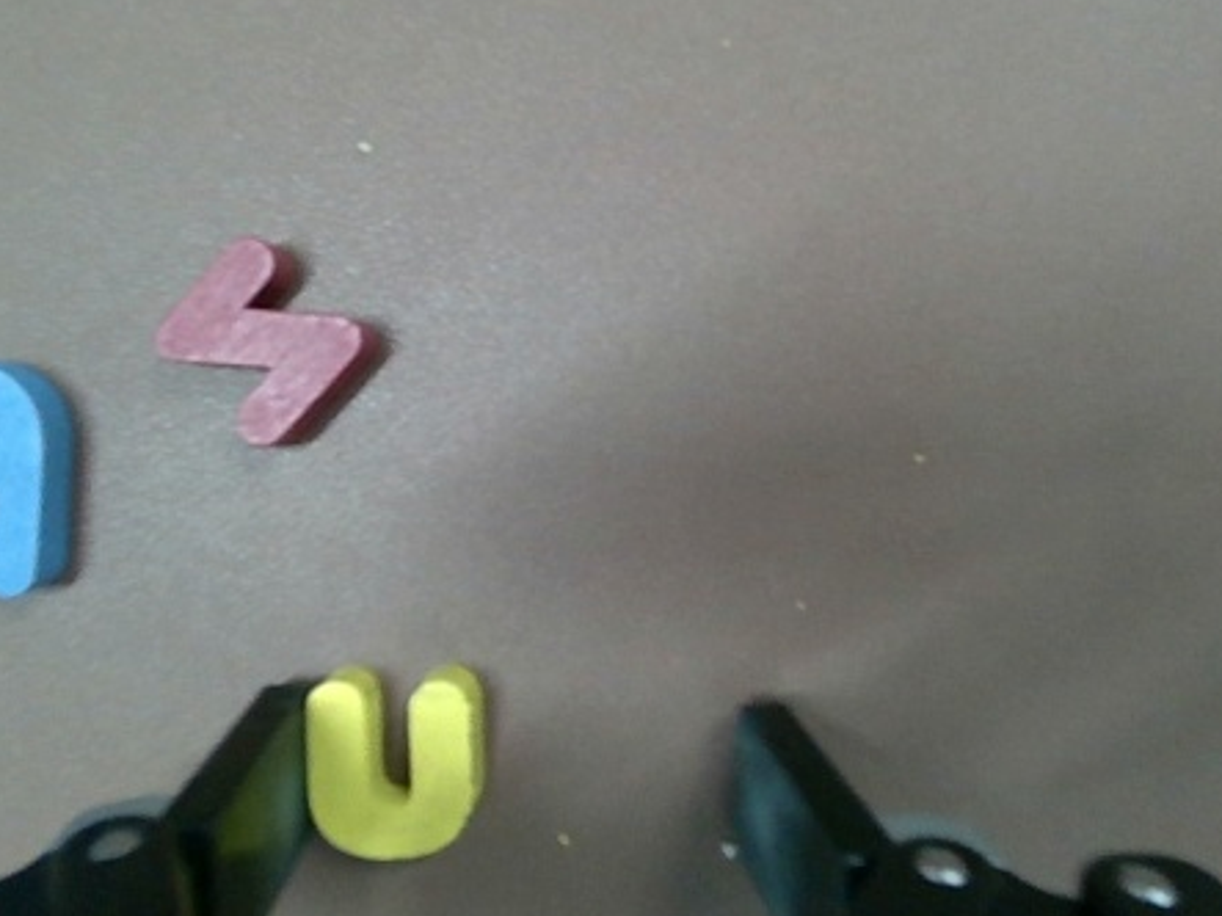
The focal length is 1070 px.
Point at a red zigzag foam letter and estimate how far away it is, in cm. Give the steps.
Location: (266, 340)
Endpoints: (199, 281), (330, 404)
Apparent span = sqrt((330 - 199)^2 + (404 - 281)^2) = 180 px
True span ≈ 2.5 cm
Depth = focal length * true span / apparent span = 1070 * 2.5 / 180 = 14.9 cm
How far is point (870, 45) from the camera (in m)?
0.153
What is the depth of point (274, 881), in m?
0.137
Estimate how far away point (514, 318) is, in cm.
15.5
